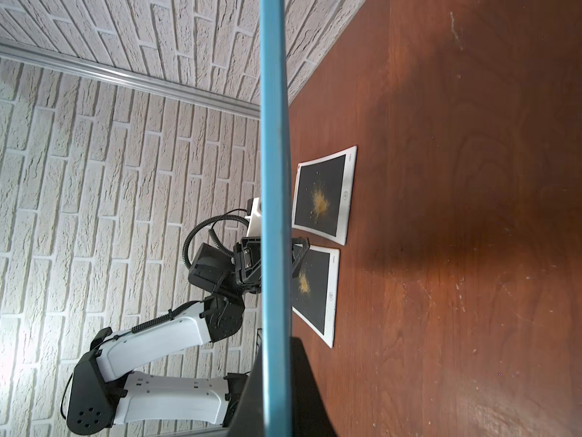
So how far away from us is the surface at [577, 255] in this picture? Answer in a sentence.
Relative to the camera, the surface at [577, 255] sits at a depth of 6.3 inches.
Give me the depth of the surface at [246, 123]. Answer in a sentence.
In camera coordinates, the surface at [246, 123] has a depth of 35.7 inches.
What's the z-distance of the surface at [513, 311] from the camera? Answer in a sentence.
The surface at [513, 311] has a depth from the camera of 7.5 inches.
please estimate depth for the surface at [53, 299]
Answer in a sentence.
Measured from the camera, the surface at [53, 299] is 27.2 inches away.
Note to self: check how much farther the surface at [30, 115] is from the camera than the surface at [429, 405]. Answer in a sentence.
The front-to-back separation from the surface at [429, 405] back to the surface at [30, 115] is 17.2 inches.
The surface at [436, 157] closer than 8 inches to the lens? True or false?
False
